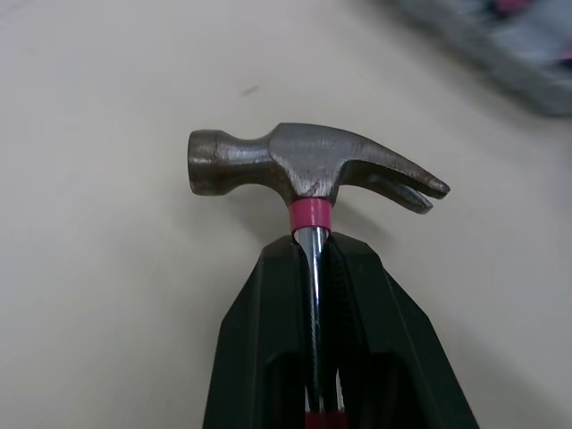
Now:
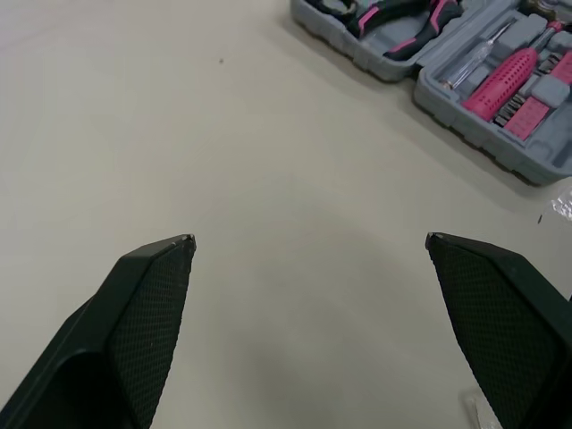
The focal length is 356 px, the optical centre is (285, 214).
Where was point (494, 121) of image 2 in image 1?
out of view
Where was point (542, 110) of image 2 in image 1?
out of view
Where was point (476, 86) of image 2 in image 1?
out of view
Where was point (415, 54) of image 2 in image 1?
out of view
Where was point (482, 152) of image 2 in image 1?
out of view
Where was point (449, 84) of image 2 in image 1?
out of view
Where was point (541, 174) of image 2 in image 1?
out of view
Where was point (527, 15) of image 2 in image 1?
out of view
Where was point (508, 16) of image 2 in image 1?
out of view
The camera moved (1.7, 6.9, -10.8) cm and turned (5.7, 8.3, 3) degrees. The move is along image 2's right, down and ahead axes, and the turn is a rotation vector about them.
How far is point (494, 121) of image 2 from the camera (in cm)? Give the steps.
Same point in image 1: out of view, so can't triangulate
Estimated depth ≈ 24.5 cm
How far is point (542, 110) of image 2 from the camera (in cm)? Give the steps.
Same point in image 1: out of view, so can't triangulate
Estimated depth ≈ 24.3 cm
